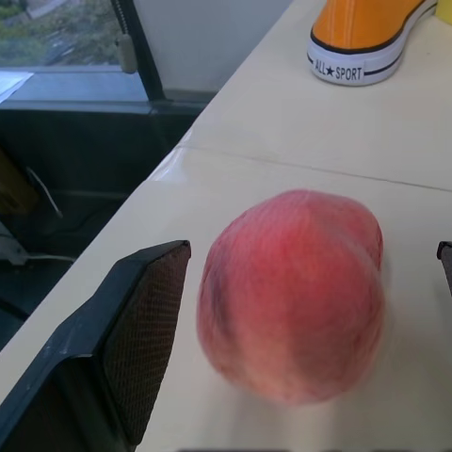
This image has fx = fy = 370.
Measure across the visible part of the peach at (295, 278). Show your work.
Actual size ≈ 6.2 cm
Endpoints: (273, 400), (312, 191)
Size in the image = √((312 - 273)² + (400 - 191)²) = 213 px
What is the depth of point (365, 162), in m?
0.214
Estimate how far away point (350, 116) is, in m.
0.247
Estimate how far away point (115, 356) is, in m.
0.062
